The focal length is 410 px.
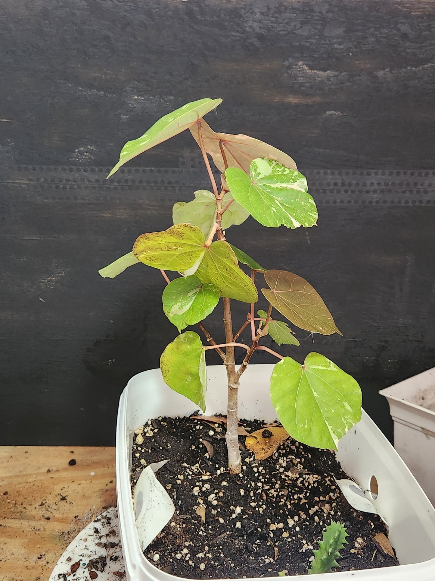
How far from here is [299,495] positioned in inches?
25.1

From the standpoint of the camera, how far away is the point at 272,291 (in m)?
0.54

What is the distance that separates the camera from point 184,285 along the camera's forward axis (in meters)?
0.54

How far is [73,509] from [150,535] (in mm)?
364

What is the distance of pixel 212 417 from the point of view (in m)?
0.79

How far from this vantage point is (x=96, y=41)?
817mm

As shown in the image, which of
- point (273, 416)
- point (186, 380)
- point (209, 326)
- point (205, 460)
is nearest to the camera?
point (186, 380)

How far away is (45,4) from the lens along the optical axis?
797 mm

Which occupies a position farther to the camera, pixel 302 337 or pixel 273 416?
pixel 302 337

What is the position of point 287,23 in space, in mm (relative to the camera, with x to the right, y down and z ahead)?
(140, -533, 814)

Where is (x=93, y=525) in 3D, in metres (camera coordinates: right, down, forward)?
(-0.24, 0.45, 0.78)

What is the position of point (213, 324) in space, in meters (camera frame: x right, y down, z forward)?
(-0.01, 0.08, 1.01)

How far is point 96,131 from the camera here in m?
0.86

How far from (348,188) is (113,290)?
588mm

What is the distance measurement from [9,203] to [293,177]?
27.3 inches

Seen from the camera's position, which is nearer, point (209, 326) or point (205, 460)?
point (205, 460)

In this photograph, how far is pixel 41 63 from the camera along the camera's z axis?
83 centimetres

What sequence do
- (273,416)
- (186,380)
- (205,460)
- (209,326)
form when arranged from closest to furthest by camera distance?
1. (186,380)
2. (205,460)
3. (273,416)
4. (209,326)

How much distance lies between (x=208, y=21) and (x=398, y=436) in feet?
2.92

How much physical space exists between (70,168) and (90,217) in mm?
110

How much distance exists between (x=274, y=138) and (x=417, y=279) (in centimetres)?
48

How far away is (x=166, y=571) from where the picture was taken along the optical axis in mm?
513

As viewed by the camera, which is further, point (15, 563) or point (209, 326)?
point (209, 326)
